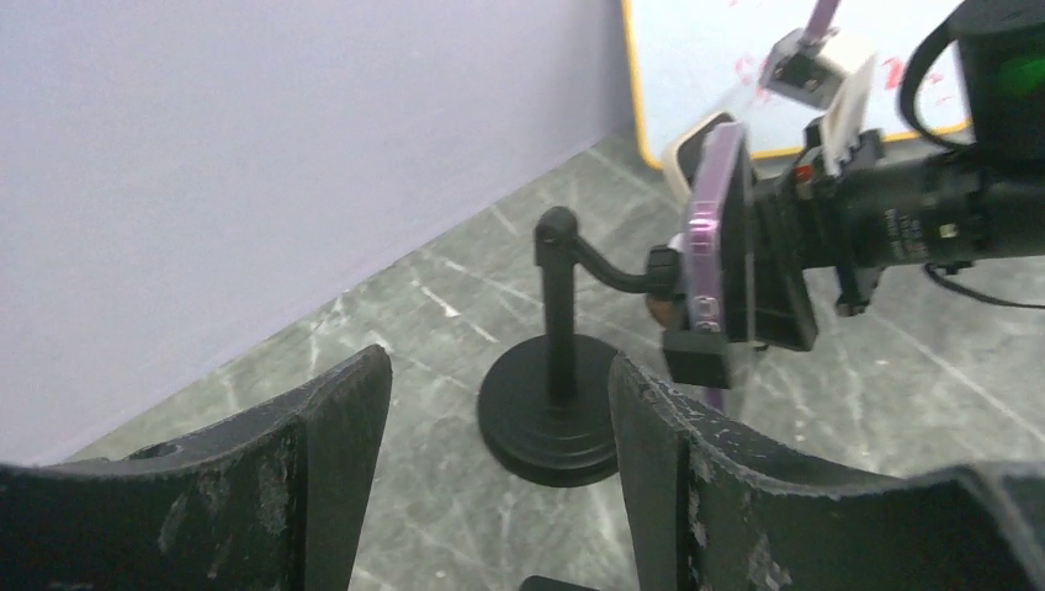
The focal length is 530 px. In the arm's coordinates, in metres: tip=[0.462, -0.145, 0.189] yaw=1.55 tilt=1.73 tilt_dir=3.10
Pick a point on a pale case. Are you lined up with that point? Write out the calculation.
Pale case: at (673, 163)
Going straight down, the gripper lands: below the picture
Gap right in the picture ≈ 0.092 m
Gap up in the picture ≈ 0.195 m
Picture right, in the arm's axes = (cos(yaw), sin(yaw)) = (cos(1.55), sin(1.55)) = (0.021, 1.000)
Picture up, in the arm's axes = (-sin(yaw), cos(yaw)) = (-1.000, 0.021)
Move = gap right × picture right + gap up × picture up = 0.092 × (0.021, 1.000) + 0.195 × (-1.000, 0.021) = (-0.193, 0.096) m
New position = tip + move = (0.462, -0.145) + (-0.193, 0.096) = (0.269, -0.049) m
Length of the move = √((-0.193)² + 0.096²) = 0.216 m
Lined up (within 0.02 m)? 0.216 ≥ 0.02, so no
